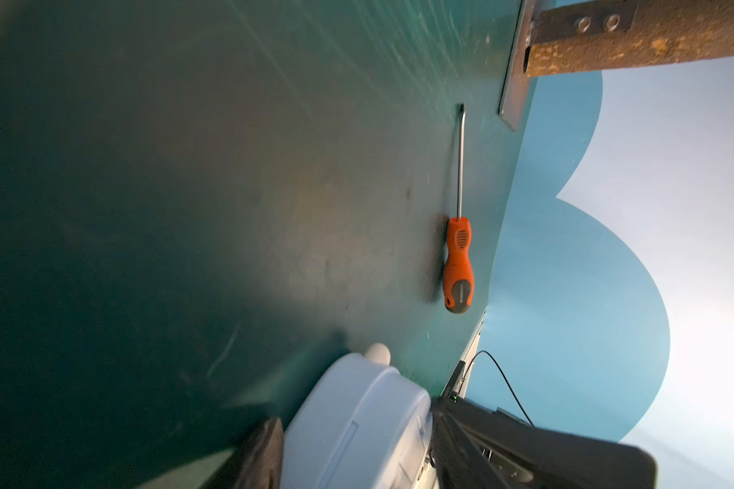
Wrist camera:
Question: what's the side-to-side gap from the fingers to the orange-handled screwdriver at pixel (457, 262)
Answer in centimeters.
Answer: Best guess: 8 centimeters to the right.

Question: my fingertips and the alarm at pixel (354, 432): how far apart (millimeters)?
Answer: The fingertips are 5 millimeters from the alarm at pixel (354, 432).

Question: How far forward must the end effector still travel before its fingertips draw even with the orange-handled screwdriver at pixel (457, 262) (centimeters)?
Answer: 13 centimeters from the fingertips.

